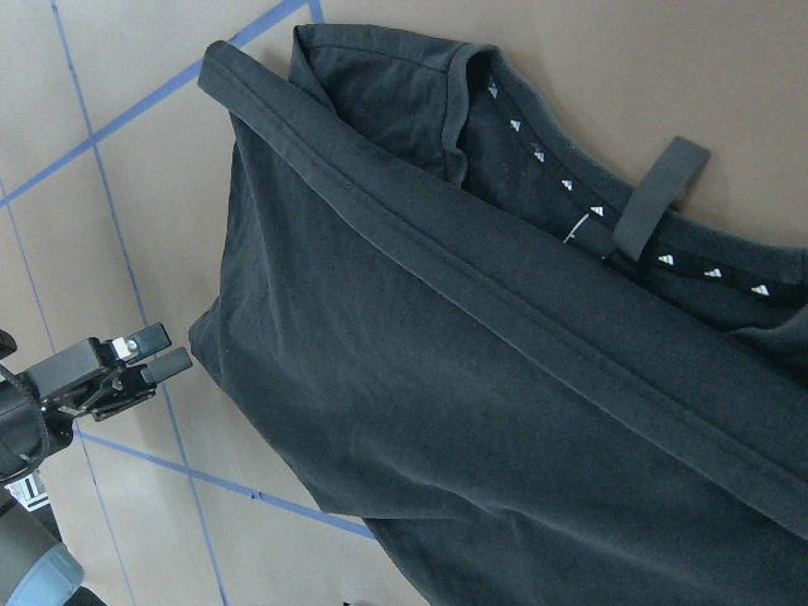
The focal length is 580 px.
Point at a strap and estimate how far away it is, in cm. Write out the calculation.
Location: (683, 158)
Opposite edges: (620, 249), (692, 143)
Size in the image = √((692 - 620)² + (249 - 143)²) = 128 px
Real size ≈ 5.2 cm
Distance from the camera = focal length · real size / size in the image = 580 · 5.2 / 128 = 23.6 cm
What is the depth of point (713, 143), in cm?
23.7
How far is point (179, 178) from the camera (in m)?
0.535
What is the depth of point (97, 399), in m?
0.519
